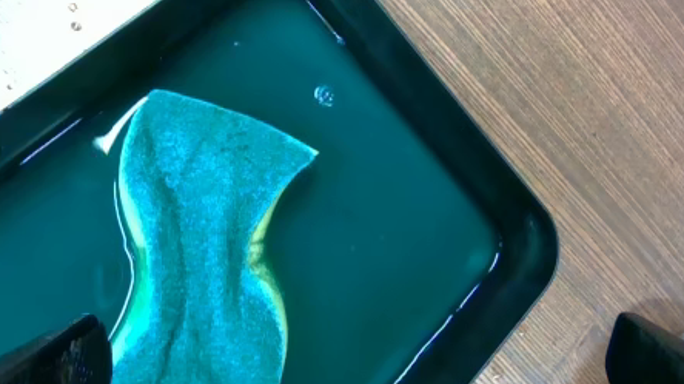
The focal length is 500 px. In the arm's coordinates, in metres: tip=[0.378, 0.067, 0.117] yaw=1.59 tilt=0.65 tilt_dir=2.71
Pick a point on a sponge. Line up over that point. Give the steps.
Sponge: pixel (207, 256)
Where the gripper would land: (274, 285)
Error right in the image ≈ -0.025 m
Error up in the image ≈ 0.011 m
Image right, in the arm's axes = (cos(yaw), sin(yaw)) = (cos(1.59), sin(1.59)) = (-0.019, 1.000)
Image up, in the arm's axes = (-sin(yaw), cos(yaw)) = (-1.000, -0.019)
Move = error right * image right + error up * image up = -0.025 * (-0.019, 1.000) + 0.011 * (-1.000, -0.019) = (-0.011, -0.025) m
Goal = tip + move = (0.378, 0.067) + (-0.011, -0.025) = (0.367, 0.042) m
Length of the move = sqrt((-0.011)^2 + (-0.025)^2) = 0.027 m
Lined up already (within 0.02 m)? 0.027 >= 0.02, so no
